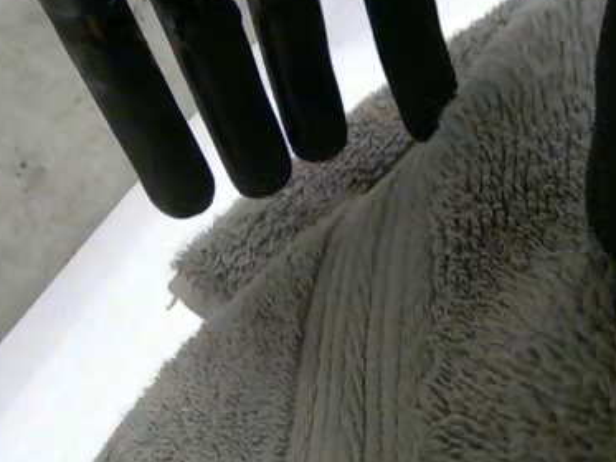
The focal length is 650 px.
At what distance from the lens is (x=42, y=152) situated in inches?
22.63

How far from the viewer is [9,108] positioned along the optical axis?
22.23 inches

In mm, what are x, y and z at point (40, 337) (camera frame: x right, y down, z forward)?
(-170, 68, 431)

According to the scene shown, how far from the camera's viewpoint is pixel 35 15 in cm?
59.4

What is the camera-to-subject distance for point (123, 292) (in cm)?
36.0

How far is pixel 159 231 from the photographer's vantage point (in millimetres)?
403

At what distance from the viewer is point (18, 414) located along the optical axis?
336 millimetres

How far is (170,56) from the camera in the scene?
67.0cm

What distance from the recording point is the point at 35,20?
59.4 centimetres

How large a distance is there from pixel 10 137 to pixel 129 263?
0.234m

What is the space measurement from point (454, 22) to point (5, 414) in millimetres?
301

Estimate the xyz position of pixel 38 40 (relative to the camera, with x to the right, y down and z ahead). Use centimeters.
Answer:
(-23.5, -16.8, 59.3)

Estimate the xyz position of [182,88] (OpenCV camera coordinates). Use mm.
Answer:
(-126, -145, 673)

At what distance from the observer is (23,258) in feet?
1.800

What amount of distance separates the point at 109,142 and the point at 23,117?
74 millimetres
